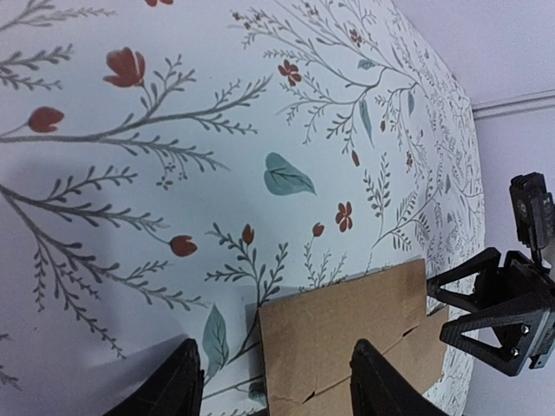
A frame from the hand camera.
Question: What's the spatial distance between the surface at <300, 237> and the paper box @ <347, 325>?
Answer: 6.2cm

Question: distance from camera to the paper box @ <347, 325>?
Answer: 15.2cm

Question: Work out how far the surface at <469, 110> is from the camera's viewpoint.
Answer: 46.8cm

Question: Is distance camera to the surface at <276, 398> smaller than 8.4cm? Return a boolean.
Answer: false

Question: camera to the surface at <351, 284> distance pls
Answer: 15.7cm

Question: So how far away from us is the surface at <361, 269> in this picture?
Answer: 16.7cm

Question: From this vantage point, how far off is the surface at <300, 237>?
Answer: 13.5cm

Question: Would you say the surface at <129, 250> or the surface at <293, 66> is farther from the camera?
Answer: the surface at <293, 66>

